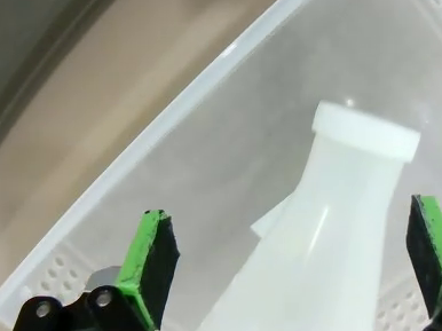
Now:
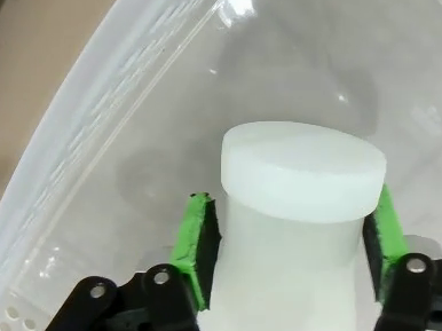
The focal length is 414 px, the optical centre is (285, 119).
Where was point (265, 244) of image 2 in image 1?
[321, 169]
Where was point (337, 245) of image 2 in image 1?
[367, 174]
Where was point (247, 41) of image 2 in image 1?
[308, 42]
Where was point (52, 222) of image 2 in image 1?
[122, 173]
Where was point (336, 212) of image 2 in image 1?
[369, 149]
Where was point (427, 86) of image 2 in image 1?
[422, 86]
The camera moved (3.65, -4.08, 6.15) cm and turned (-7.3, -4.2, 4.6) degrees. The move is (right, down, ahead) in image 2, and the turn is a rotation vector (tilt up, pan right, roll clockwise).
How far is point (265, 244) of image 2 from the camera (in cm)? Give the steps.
In image 1: (321, 169)
Lens distortion: too large to triangulate
Depth ~ 12.2 cm
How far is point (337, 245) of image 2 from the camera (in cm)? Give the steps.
In image 1: (367, 174)
Lens distortion: too large to triangulate
Depth ~ 12.3 cm
